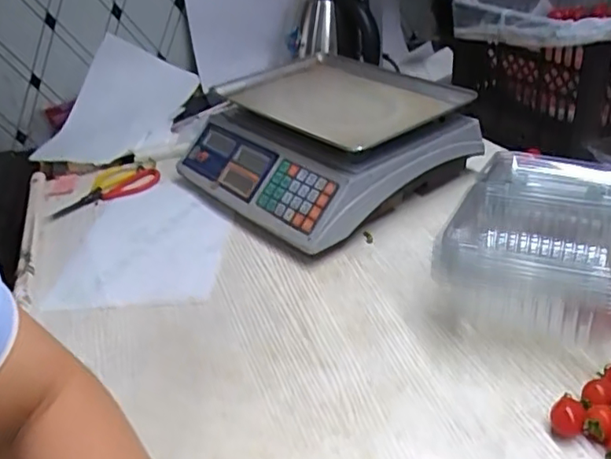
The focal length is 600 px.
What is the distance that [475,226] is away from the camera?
67.1 centimetres

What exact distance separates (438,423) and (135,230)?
533 mm

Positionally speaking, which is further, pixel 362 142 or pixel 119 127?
pixel 119 127

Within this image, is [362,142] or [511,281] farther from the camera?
[362,142]

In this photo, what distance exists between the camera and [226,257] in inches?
30.60

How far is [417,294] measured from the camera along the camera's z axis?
641mm

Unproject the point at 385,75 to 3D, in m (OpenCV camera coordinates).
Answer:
(0.125, -0.240, 0.920)

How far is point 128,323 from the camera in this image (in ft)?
2.227

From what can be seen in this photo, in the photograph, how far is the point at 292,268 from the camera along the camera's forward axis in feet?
2.417

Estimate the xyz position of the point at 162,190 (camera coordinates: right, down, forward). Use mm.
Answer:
(-228, -63, 962)

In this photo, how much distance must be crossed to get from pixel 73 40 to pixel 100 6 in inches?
3.58

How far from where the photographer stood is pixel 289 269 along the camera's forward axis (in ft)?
2.412

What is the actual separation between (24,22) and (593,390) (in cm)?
120.5

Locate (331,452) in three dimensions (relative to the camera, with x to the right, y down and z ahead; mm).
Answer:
(21, 182, 487)

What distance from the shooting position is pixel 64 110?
127.3 cm

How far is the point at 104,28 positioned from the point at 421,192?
82.9 centimetres

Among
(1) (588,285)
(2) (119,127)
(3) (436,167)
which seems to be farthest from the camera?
(2) (119,127)

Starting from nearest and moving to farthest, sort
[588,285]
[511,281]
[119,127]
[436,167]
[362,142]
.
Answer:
1. [588,285]
2. [511,281]
3. [362,142]
4. [436,167]
5. [119,127]

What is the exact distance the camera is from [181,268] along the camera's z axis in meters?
0.749

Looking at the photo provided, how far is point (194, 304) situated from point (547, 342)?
0.377 m

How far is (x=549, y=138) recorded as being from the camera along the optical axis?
856 millimetres

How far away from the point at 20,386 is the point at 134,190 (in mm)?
683

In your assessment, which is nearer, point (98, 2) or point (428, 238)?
point (428, 238)
